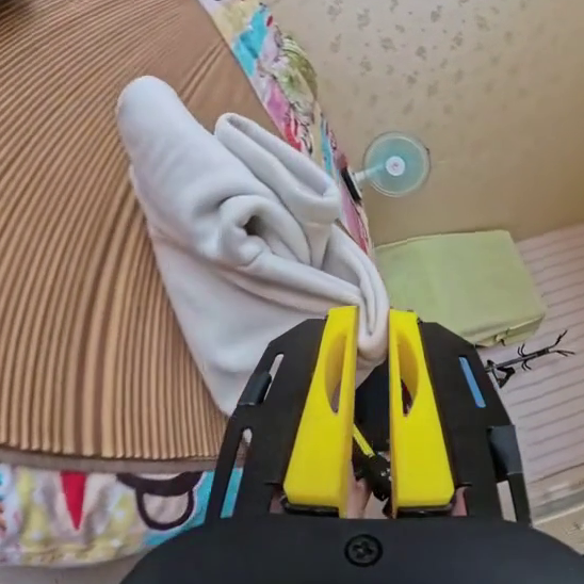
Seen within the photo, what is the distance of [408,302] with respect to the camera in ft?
6.995

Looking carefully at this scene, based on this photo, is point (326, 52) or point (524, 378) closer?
point (326, 52)

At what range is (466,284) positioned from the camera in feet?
6.662

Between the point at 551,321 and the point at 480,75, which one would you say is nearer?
the point at 480,75

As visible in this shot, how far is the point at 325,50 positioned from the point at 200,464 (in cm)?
164.7

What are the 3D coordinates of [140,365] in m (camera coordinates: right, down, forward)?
(-0.136, 0.059, 0.250)

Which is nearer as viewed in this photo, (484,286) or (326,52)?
(326,52)

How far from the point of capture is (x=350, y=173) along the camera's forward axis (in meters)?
1.580

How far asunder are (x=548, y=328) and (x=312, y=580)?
2.815m

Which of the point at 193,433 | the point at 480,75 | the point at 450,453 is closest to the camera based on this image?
the point at 450,453

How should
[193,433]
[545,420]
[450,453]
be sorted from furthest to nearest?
[545,420] → [193,433] → [450,453]

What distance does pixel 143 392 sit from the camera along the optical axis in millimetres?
242

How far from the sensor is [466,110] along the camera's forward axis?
1371mm

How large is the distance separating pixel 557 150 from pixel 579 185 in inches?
21.84

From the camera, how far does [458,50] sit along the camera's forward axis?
1.106 meters

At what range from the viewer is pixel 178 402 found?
0.270m

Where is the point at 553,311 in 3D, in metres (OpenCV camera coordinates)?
(2.207, 0.133, 1.898)

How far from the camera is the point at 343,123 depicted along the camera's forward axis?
1538 mm

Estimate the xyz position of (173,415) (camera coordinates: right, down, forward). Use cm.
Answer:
(-11.4, 10.7, 25.7)

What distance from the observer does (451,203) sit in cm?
198.0

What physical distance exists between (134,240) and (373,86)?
1.585 meters

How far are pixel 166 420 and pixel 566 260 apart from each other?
3134 millimetres

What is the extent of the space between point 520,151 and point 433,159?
641mm
